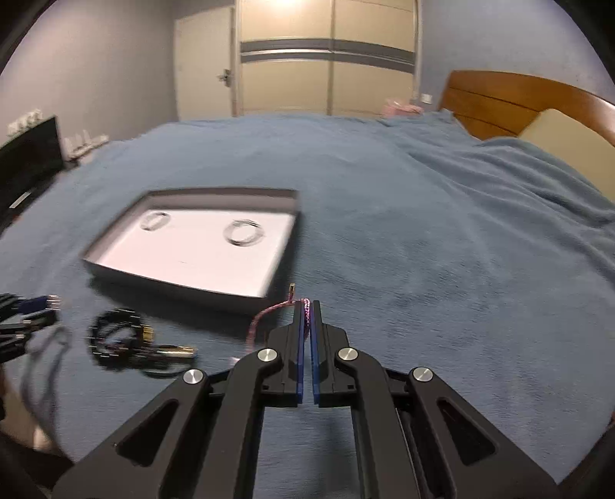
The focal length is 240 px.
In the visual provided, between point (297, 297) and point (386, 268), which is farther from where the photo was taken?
point (386, 268)

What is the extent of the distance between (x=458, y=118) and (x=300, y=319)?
1.59 meters

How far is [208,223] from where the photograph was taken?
0.33 m

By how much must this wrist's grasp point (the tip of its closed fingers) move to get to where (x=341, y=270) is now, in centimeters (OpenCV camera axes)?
(4.1, -1.6, 13.2)

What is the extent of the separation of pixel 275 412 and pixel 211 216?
0.958ft

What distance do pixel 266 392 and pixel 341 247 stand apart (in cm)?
23.7

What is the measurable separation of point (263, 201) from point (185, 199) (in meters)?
0.14

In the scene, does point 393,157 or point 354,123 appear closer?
point 393,157

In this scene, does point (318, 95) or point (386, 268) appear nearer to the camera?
point (386, 268)

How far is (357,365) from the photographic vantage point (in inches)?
2.84

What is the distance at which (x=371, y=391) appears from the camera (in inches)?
2.36

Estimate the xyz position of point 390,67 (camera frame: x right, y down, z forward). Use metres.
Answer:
(0.854, -1.822, 1.683)

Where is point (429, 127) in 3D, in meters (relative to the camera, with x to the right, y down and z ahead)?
(0.591, -0.589, 0.887)

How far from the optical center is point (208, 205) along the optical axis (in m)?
0.36

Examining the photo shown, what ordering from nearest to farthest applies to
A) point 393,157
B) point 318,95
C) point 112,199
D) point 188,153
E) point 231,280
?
1. point 231,280
2. point 112,199
3. point 393,157
4. point 188,153
5. point 318,95

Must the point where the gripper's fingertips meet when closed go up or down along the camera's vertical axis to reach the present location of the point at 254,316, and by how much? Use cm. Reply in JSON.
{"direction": "down", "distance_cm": 2.6}

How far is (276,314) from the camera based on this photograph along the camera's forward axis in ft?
0.74

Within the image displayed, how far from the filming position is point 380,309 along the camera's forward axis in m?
0.22

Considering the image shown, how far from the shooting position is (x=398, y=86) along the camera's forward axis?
1797 mm

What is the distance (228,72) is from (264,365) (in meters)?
3.20

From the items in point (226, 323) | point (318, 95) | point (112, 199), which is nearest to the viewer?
point (226, 323)

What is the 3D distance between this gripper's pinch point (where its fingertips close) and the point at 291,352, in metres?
0.04

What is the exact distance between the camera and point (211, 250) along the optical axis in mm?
289

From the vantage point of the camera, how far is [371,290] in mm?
242

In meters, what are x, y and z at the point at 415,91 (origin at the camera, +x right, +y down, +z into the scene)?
(1.129, -1.626, 1.787)

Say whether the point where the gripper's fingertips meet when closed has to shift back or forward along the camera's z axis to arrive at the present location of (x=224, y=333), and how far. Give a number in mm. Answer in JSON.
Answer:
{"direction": "forward", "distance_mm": 78}

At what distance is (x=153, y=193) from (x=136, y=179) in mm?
258
